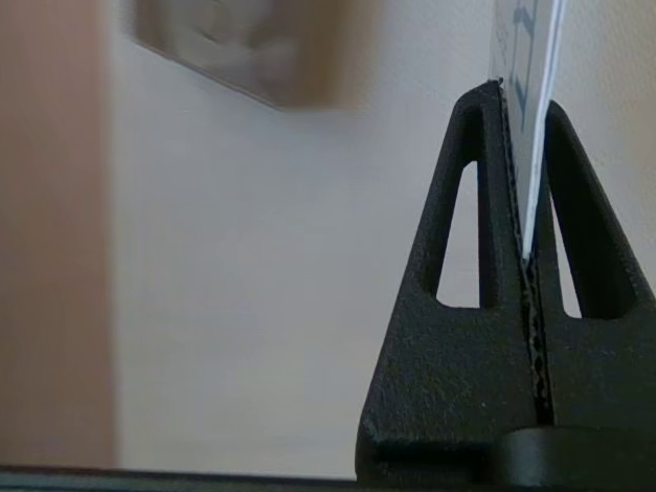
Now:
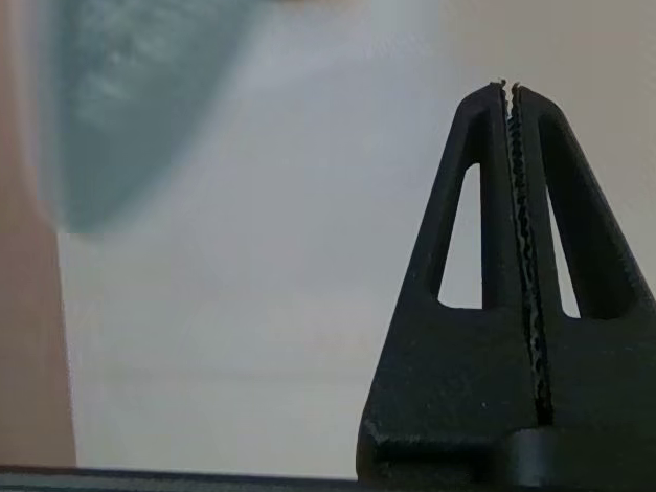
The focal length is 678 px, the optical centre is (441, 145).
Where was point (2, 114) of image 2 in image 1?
[74, 210]
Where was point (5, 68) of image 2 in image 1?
[79, 169]
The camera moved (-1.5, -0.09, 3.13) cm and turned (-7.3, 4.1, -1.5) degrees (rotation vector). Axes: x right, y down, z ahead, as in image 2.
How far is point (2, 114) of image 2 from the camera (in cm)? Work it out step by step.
Match in image 1: (74, 210)
Lens distortion: small
With the camera's turn undone = (74, 210) rotated by (7.3, -4.1, 1.5) degrees = (9, 114)
Disparity in x = 9 - 2 = 7 px, too small to triangulate
Depth by eye ≈ 37.4 cm
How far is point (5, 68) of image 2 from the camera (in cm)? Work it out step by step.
Match in image 1: (79, 169)
Lens distortion: small
With the camera's turn undone = (79, 169) rotated by (7.3, -4.1, 1.5) degrees = (13, 71)
Disparity in x = 13 - 5 = 8 px, too small to triangulate
Depth by eye ≈ 35.3 cm
